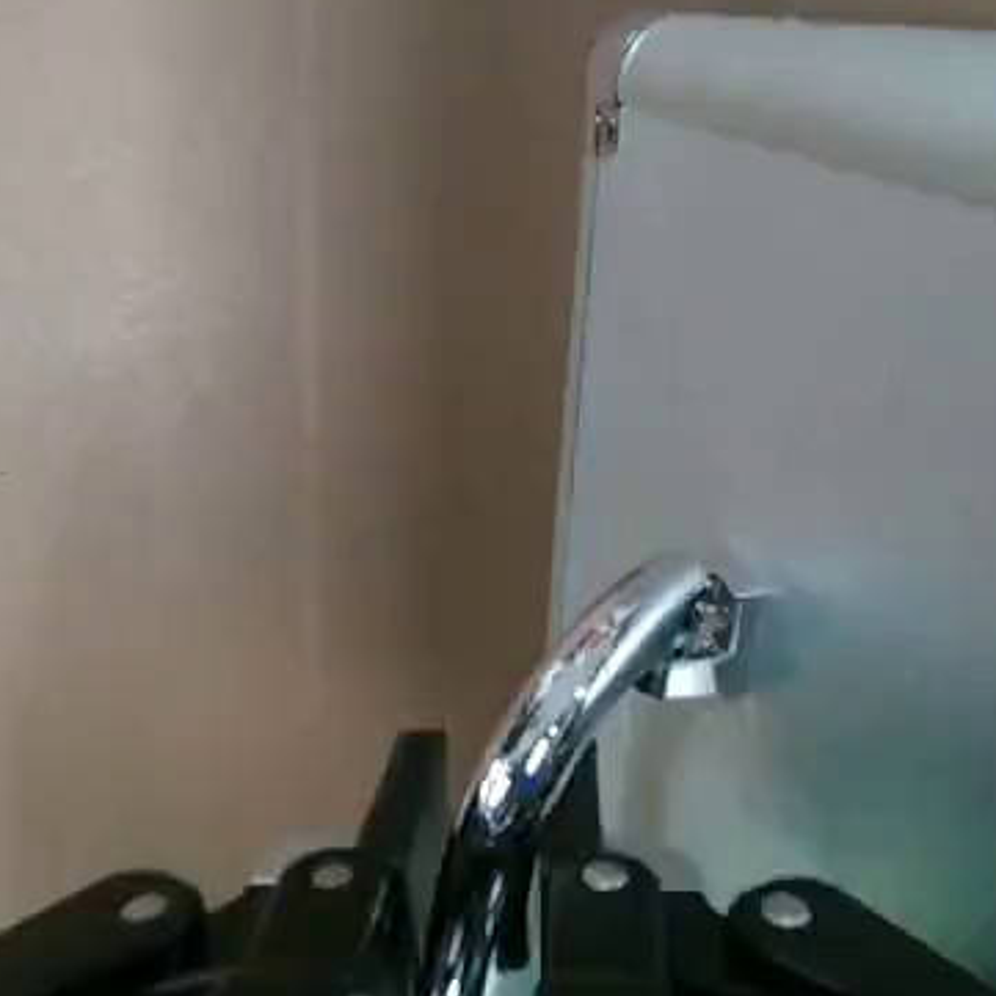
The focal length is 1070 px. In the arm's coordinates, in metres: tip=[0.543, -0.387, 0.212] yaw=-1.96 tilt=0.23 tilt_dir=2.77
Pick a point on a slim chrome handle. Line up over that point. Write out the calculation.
Slim chrome handle: pixel (558, 735)
Going straight down, the gripper lands at: (499, 790)
Error right in the picture: about 0.009 m
Error up in the picture: about 0.015 m
Picture right, in the arm's axes = (cos(yaw), sin(yaw)) = (cos(-1.96), sin(-1.96)) = (-0.379, -0.925)
Picture up, in the arm's axes = (-sin(yaw), cos(yaw)) = (0.925, -0.379)
Move = error right * picture right + error up * picture up = 0.009 * (-0.379, -0.925) + 0.015 * (0.925, -0.379) = (0.010, -0.014) m
Goal = tip + move = (0.543, -0.387) + (0.010, -0.014) = (0.553, -0.401) m
Distance to move = sqrt(0.010^2 + (-0.014)^2) = 0.017 m
Lined up before moving (within 0.02 m)? 0.017 < 0.02, so yes
